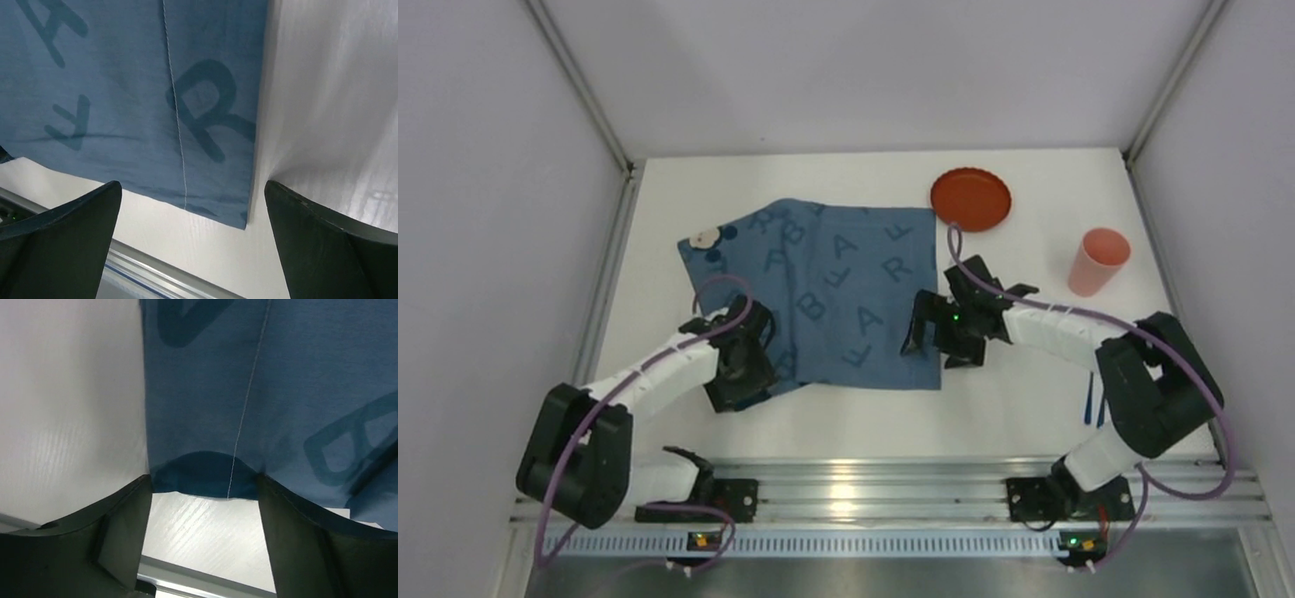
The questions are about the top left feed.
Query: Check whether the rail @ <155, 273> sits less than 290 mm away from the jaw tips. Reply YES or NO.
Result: YES
